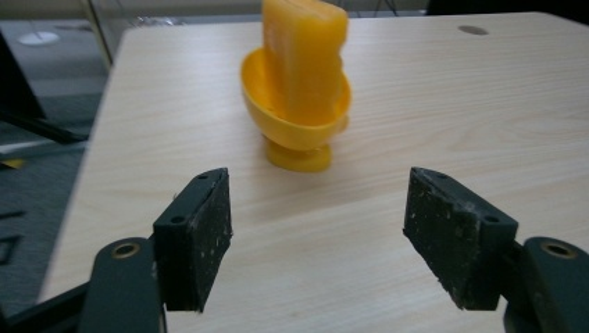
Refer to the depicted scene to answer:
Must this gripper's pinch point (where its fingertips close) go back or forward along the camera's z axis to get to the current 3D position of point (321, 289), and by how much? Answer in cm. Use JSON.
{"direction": "forward", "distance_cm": 4.5}

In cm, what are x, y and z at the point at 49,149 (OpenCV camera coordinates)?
(-92.4, -6.7, 112.5)

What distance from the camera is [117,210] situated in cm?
18.7

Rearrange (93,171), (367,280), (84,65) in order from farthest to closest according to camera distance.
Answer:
(84,65) > (93,171) > (367,280)

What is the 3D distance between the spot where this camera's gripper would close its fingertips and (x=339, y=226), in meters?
0.085

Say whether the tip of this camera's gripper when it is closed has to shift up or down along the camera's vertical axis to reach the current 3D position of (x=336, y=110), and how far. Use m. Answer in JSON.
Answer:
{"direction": "up", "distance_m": 0.042}

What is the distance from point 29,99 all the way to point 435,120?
130.4 centimetres

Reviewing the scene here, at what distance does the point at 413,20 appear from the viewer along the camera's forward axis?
564 mm

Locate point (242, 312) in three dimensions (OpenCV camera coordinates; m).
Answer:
(-0.025, 0.071, 0.146)

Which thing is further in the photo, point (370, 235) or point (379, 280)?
point (370, 235)

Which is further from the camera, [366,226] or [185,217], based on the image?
[366,226]

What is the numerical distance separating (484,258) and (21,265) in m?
1.079

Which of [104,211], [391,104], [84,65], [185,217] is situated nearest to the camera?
[185,217]

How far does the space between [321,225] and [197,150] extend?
115 mm

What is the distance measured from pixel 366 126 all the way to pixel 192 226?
0.234m

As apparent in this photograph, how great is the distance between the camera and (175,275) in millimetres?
69

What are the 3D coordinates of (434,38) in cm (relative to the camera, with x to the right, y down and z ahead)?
(22.9, -21.2, 49.2)

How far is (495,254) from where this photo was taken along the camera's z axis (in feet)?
0.223

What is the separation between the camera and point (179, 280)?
6.9cm

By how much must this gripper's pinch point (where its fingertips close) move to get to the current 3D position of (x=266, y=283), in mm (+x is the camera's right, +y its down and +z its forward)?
(-25, 54, 45)

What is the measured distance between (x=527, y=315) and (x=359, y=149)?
0.644 ft

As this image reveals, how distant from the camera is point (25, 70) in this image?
155.1 cm

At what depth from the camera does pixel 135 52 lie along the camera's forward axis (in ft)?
1.215

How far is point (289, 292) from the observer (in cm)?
15.6

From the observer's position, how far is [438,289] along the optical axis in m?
0.163

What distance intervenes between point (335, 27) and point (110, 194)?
0.173 meters

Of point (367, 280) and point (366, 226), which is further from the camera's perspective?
point (366, 226)
